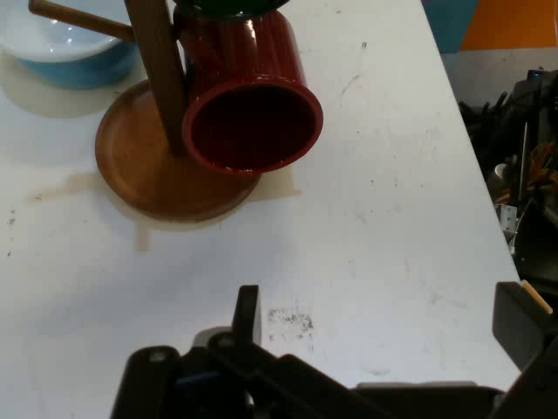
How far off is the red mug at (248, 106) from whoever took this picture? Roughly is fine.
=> Estimated at 44 cm.
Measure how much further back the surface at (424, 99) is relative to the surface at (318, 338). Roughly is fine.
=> by 10 cm
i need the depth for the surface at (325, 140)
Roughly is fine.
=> About 47 cm from the camera.
